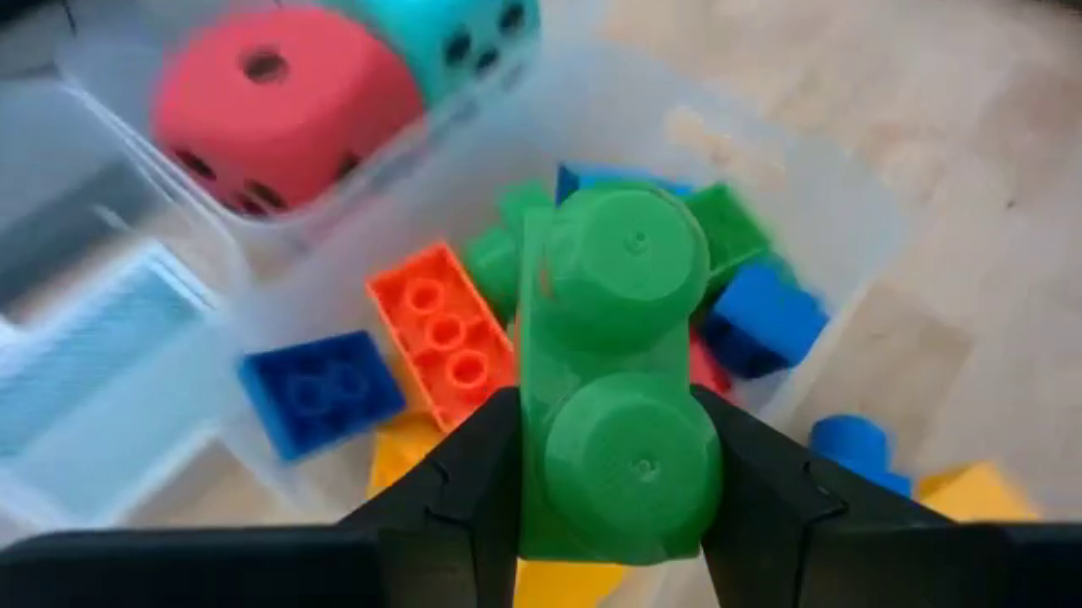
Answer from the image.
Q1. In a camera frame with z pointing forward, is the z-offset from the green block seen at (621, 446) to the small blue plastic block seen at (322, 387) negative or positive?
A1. positive

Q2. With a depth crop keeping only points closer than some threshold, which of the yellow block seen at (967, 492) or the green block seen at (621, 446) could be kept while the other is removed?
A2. the green block

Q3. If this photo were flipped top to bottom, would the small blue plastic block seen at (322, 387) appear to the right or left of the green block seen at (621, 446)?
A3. left

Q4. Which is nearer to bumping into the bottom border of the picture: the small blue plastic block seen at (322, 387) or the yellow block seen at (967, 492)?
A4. the yellow block

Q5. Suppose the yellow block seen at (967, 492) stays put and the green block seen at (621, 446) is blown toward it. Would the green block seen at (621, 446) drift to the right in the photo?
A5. yes

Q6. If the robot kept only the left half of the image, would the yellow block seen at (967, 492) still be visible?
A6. no

